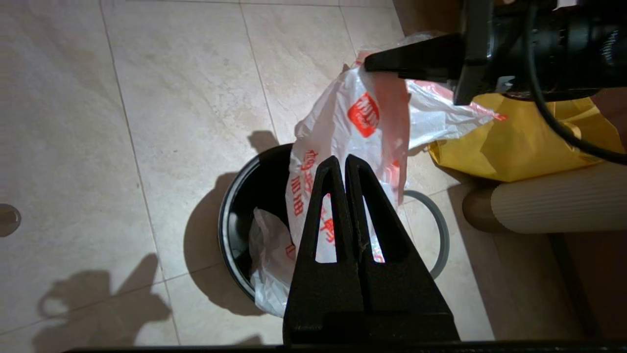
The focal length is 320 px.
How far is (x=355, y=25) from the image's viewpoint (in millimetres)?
958

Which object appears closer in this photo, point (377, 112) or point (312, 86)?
point (377, 112)

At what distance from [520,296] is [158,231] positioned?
3.283 ft

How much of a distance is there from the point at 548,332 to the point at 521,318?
0.108m

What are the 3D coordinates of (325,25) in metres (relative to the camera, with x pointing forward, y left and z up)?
(0.917, -0.035, 0.445)

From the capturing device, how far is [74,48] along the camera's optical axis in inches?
25.78

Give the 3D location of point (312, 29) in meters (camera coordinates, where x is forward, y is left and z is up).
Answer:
(0.898, 0.001, 0.425)

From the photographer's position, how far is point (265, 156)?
457 mm

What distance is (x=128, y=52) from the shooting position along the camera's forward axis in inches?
27.41

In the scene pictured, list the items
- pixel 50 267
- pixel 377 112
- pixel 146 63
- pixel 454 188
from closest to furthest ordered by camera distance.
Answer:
pixel 377 112 < pixel 50 267 < pixel 146 63 < pixel 454 188

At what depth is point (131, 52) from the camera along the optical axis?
700 millimetres

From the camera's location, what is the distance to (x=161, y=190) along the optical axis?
0.660 meters

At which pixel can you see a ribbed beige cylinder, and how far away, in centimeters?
[553,201], 70.1 centimeters

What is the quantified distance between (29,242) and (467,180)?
1053 millimetres

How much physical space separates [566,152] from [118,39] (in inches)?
39.06

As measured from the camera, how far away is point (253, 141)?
758 mm

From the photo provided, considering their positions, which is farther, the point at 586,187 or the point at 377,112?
the point at 586,187

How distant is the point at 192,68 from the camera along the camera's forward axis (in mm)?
743
